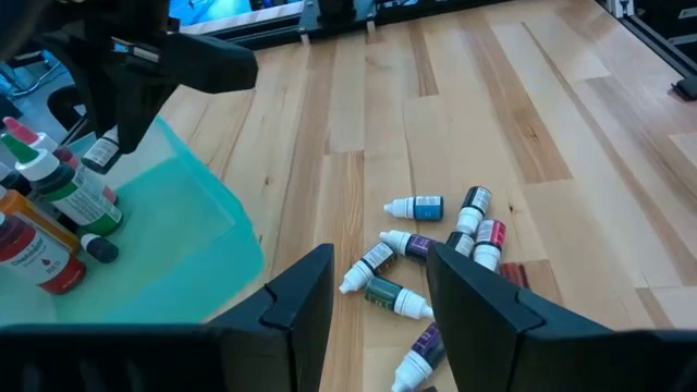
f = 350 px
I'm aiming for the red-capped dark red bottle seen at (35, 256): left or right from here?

left

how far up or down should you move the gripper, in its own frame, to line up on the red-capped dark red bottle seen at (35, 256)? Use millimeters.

88mm down

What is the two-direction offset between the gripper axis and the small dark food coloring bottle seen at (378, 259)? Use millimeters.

10mm right / 74mm down

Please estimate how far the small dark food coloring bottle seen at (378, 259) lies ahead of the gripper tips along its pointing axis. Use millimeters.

around 131mm

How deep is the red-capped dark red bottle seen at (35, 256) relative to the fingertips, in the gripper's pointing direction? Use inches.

around 6.2in

